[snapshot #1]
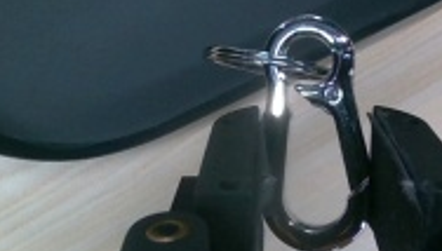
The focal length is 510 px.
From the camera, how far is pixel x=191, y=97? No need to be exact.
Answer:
219 millimetres
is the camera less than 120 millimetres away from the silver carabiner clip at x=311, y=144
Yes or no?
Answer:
no
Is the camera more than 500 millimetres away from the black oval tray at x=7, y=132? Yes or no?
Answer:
no
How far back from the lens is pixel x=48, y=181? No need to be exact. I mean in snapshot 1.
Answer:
216 millimetres
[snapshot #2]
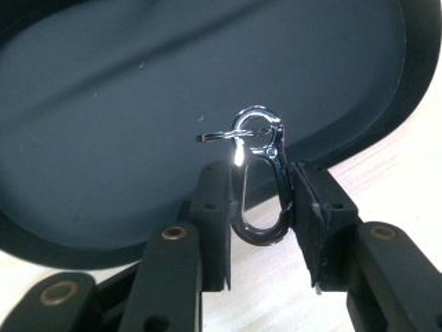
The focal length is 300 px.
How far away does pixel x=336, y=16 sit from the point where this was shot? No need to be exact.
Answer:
200 millimetres
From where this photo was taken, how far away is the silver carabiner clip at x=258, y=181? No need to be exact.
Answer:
201 millimetres
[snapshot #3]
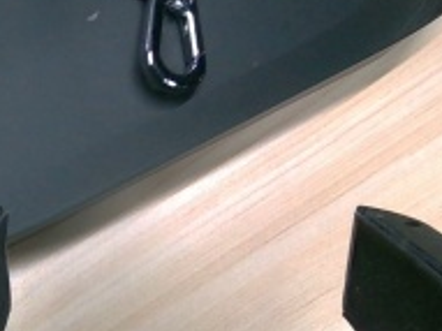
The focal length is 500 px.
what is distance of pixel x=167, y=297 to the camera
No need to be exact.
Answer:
157 millimetres
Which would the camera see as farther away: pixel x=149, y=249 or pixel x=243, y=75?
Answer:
pixel x=243, y=75
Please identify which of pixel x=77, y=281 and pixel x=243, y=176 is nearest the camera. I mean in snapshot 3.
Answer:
pixel x=77, y=281
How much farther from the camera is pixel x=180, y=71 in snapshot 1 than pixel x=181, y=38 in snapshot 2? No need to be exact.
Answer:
30 millimetres
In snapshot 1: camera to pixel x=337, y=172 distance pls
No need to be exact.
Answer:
228 millimetres
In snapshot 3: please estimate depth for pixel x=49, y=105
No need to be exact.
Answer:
160 millimetres
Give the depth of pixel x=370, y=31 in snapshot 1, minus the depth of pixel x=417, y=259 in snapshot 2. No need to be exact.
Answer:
159 millimetres
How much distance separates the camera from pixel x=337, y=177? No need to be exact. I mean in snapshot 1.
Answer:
228 millimetres
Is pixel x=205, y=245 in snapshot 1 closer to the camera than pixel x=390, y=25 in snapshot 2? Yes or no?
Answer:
yes
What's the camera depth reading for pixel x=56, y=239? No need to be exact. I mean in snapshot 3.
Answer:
150 millimetres
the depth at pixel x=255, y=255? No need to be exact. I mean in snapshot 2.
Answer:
204 millimetres
